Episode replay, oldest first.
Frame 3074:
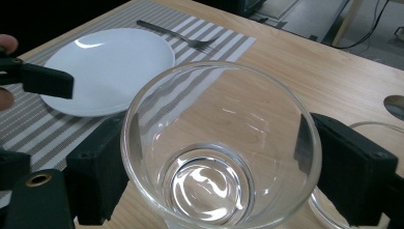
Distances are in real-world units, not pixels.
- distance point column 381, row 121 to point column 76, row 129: 15.5 inches
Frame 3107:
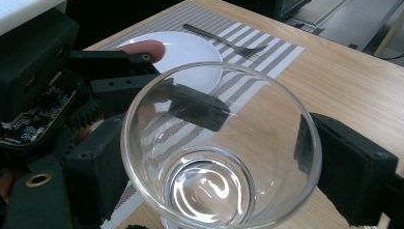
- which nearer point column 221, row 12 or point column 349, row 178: point column 349, row 178
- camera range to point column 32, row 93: 3.8 inches
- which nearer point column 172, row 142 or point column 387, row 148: point column 172, row 142
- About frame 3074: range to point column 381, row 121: 11.4 inches
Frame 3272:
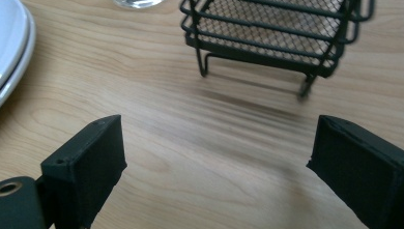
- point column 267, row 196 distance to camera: 4.3 inches
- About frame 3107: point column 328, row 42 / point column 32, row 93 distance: 17.8 inches
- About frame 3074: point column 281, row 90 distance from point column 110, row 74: 12.3 inches
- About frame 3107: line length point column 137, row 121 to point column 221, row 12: 18.5 inches
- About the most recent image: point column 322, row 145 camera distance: 3.4 inches
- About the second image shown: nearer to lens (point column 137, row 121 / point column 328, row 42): point column 137, row 121
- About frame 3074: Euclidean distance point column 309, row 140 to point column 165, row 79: 2.5 inches
